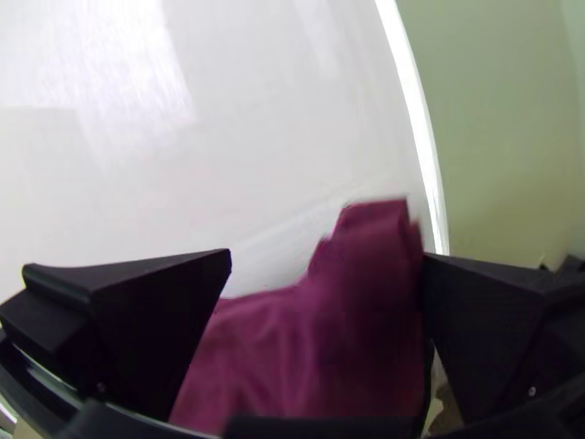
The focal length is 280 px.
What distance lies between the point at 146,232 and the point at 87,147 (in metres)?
0.163

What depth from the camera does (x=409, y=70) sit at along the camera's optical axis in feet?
1.293

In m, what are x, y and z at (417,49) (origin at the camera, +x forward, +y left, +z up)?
(0.370, -0.206, 0.283)

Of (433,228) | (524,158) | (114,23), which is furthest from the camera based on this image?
(433,228)

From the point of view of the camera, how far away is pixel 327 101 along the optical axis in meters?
0.397

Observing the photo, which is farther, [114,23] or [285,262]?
[285,262]

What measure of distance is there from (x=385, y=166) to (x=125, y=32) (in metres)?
0.481

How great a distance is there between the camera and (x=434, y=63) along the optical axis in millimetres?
371

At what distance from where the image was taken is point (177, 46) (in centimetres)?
31.3

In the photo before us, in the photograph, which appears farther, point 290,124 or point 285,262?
point 285,262

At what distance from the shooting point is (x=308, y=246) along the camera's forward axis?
0.474 meters

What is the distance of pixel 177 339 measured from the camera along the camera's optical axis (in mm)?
71

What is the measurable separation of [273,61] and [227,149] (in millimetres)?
144

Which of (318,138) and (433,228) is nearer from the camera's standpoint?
(318,138)

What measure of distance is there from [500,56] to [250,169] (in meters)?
0.443

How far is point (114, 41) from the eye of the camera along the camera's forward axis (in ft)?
0.924

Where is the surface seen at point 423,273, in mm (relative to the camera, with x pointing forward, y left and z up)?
(92, -47, -21)

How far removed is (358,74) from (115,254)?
492mm

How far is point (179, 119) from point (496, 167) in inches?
20.92

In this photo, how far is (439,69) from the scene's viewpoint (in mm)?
374

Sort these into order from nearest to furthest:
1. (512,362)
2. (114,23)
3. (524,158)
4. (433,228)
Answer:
(512,362)
(114,23)
(524,158)
(433,228)

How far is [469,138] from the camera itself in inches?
16.10

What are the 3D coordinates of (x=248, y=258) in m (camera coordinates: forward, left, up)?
(0.452, 0.073, -0.064)
